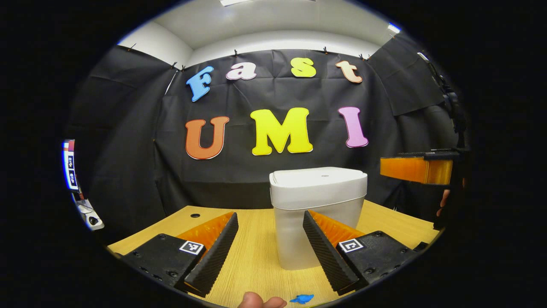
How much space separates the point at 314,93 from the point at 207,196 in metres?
0.990

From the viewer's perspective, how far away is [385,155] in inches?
24.63

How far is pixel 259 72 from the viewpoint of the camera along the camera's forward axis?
78.5cm

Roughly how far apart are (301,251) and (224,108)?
872 mm

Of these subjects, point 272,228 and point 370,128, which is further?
point 370,128

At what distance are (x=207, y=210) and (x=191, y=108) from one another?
0.739m

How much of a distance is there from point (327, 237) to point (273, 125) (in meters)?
0.732

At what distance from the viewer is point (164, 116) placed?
2.305 ft

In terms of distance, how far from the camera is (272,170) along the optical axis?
2.400 ft

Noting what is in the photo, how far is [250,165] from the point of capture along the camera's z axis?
0.731m

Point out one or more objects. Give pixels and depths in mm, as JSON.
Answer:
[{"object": "wooden desk", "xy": [252, 256], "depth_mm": 302}]

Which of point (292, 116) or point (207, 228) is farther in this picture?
point (292, 116)

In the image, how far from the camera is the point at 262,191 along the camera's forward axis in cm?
70.9

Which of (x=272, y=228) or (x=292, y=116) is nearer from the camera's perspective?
(x=272, y=228)

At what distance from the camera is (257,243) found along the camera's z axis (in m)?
0.378

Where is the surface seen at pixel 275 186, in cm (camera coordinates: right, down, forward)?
(0.6, 5.6, 21.8)

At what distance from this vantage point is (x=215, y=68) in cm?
77.4

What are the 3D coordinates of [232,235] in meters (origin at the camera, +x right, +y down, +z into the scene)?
(-0.040, 0.093, 0.114)
